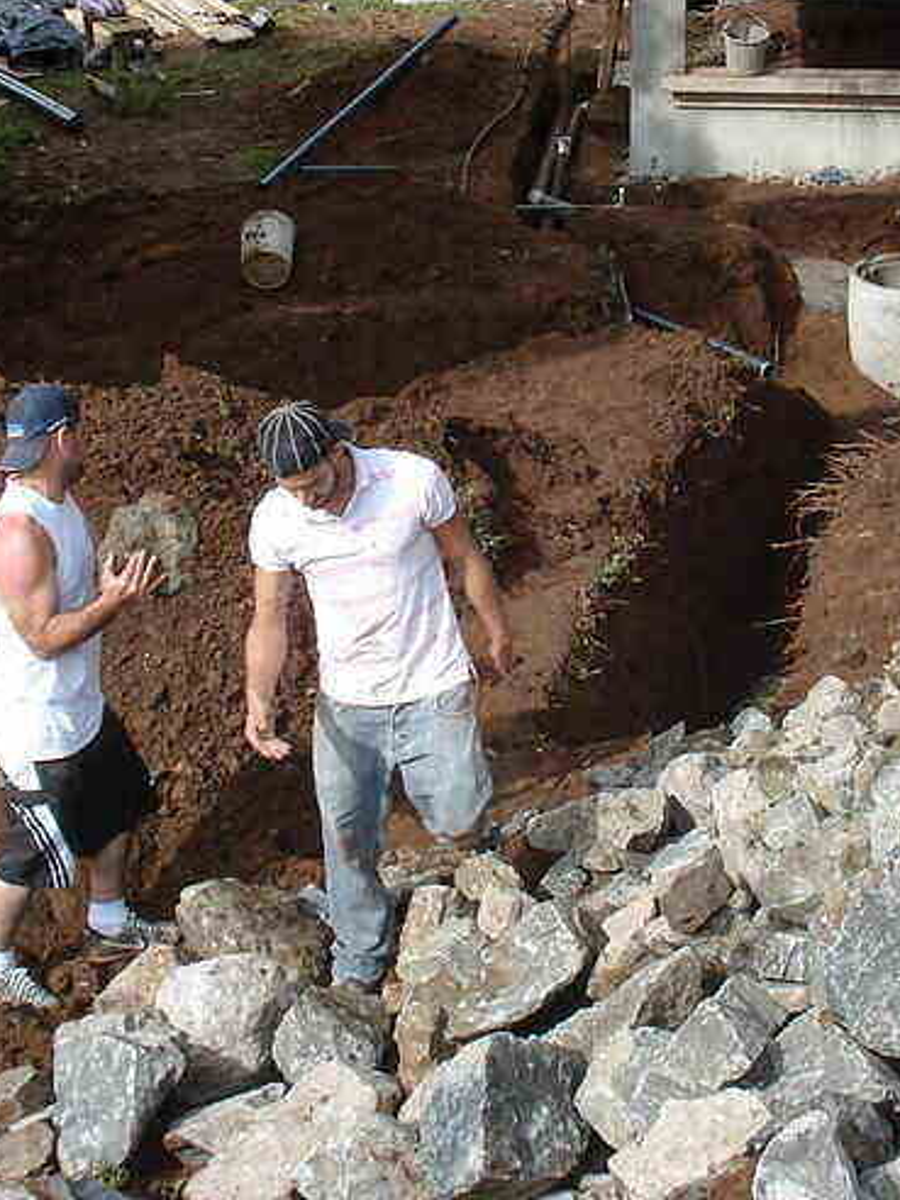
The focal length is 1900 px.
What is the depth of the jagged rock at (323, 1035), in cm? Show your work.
Edges: (272, 1035), (388, 1035)
Physical size ~ 33.1 cm
Size in pixels = 388 - 272 = 116 px
Distance = focal length * physical size / size in pixels = 1900 * 33.1 / 116 = 542.2 cm
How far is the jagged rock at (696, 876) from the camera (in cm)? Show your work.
Edges: (668, 846), (712, 920)
Physical size ~ 25.3 cm
Size in pixels = sqrt((712 - 668)**2 + (920 - 846)**2) = 86 px
Distance = focal length * physical size / size in pixels = 1900 * 25.3 / 86 = 559.0 cm
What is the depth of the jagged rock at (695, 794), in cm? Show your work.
Edges: (709, 752), (694, 825)
Physical size ~ 25.5 cm
Size in pixels = sqrt((709 - 694)**2 + (825 - 752)**2) = 75 px
Distance = focal length * physical size / size in pixels = 1900 * 25.5 / 75 = 646.0 cm
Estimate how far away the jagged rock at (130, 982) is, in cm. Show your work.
Edges: (165, 945), (113, 1012)
Physical size ~ 25.8 cm
Size in pixels = sqrt((165 - 113)**2 + (1012 - 945)**2) = 85 px
Distance = focal length * physical size / size in pixels = 1900 * 25.8 / 85 = 576.7 cm
